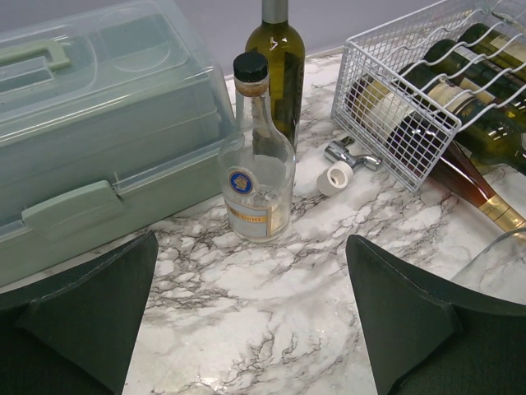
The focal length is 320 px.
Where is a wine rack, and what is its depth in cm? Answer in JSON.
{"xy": [366, 66], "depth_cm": 46.2}
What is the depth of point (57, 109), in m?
0.30
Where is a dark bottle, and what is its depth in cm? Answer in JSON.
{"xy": [512, 58], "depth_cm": 54.5}
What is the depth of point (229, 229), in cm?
46.5
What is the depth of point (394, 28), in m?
0.50
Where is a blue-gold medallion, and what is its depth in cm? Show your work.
Pixel: (242, 184)
Edge pixels: (231, 173), (250, 192)
Span in pixels = √((250 - 231)² + (192 - 173)²) = 27 px
True span ≈ 2.8 cm
Distance from the camera = focal length × true span / span in pixels = 320 × 2.8 / 27 = 33.2 cm
